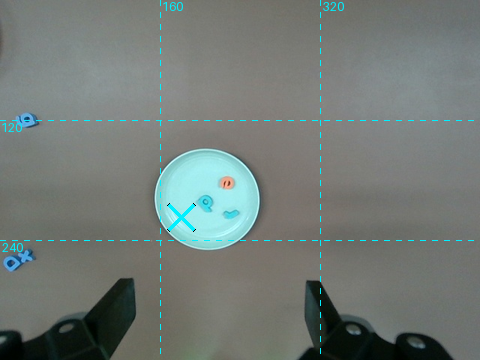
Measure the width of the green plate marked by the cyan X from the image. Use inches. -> 7.8 inches
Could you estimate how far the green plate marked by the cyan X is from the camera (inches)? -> 22.7 inches
